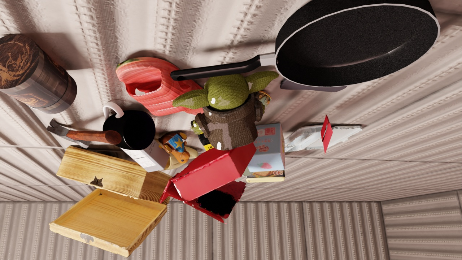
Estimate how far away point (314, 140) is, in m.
0.913
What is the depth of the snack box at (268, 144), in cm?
83.7
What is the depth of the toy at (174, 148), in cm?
89.1
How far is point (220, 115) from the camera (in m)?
0.542
